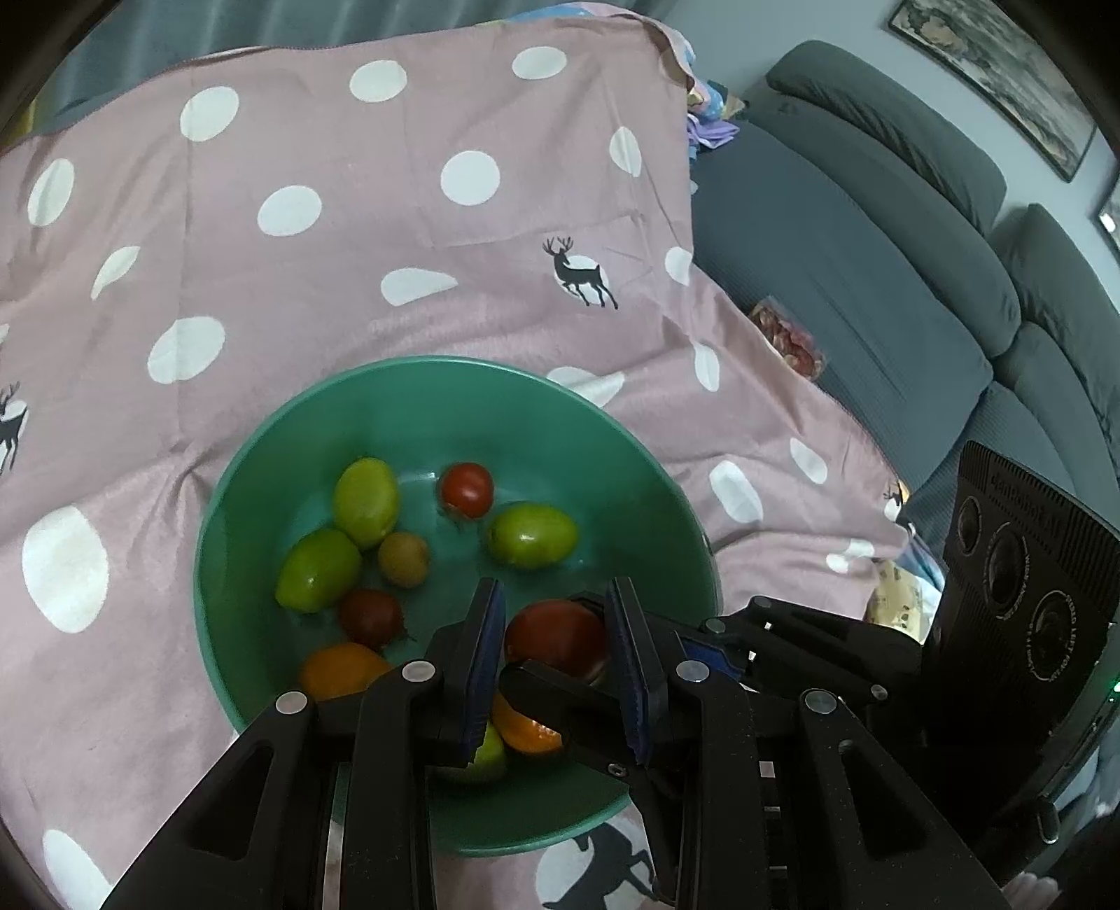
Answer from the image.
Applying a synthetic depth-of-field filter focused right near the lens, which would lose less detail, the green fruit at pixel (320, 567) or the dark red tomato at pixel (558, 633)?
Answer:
the dark red tomato
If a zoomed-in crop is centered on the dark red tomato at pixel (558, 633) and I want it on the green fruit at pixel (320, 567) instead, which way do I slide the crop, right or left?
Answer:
left
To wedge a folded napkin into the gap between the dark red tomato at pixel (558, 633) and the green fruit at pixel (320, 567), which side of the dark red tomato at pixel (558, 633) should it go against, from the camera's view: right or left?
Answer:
left
